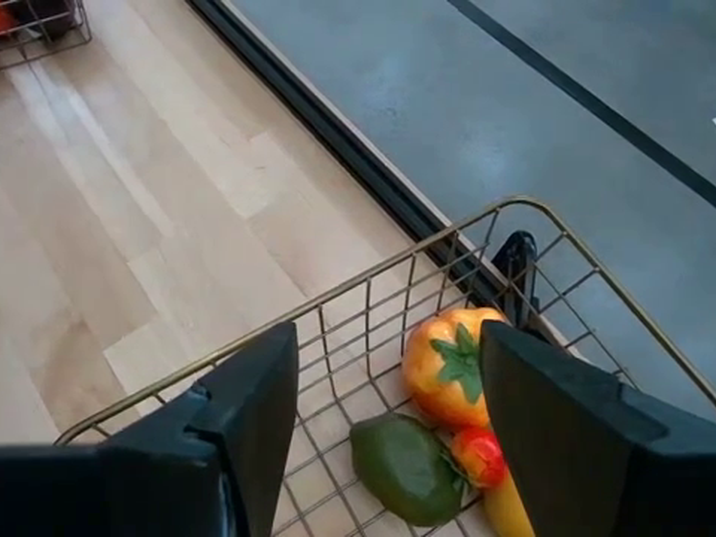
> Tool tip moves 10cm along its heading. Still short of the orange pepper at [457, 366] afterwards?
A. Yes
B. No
A
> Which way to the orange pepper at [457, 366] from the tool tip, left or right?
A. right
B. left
A
